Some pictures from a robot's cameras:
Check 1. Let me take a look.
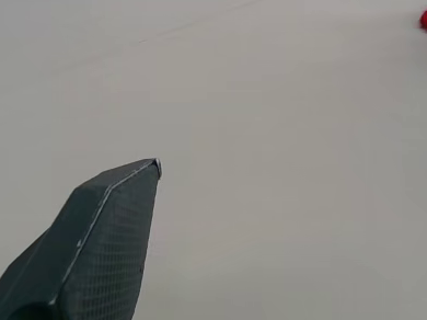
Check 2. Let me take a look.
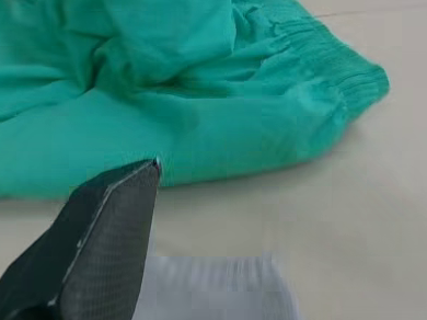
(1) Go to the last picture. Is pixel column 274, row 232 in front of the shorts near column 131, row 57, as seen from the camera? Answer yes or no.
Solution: Yes.
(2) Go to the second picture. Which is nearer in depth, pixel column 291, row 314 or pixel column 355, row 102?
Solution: Pixel column 291, row 314.
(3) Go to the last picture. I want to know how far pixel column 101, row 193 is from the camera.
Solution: About 0.076 metres.
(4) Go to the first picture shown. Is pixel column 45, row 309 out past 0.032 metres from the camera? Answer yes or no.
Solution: Yes.
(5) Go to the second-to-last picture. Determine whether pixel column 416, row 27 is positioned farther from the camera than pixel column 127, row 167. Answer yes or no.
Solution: Yes.
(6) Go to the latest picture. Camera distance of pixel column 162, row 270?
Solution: About 0.176 metres.
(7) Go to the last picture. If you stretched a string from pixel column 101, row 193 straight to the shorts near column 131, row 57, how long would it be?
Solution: About 0.170 metres.
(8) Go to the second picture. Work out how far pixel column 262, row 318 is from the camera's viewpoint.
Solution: About 0.154 metres.
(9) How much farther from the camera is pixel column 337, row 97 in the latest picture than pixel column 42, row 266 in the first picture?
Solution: 0.142 metres.
